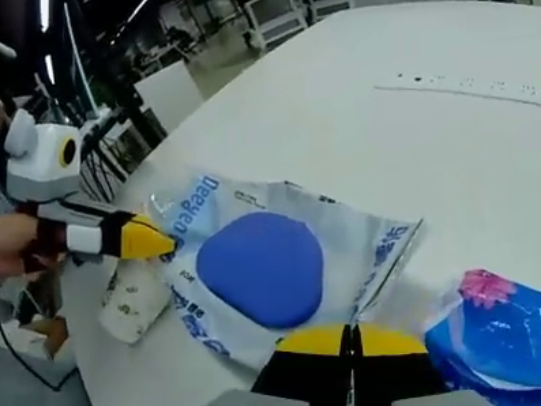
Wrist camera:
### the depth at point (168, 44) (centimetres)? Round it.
~466 cm

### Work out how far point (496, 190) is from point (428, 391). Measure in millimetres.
~196 mm

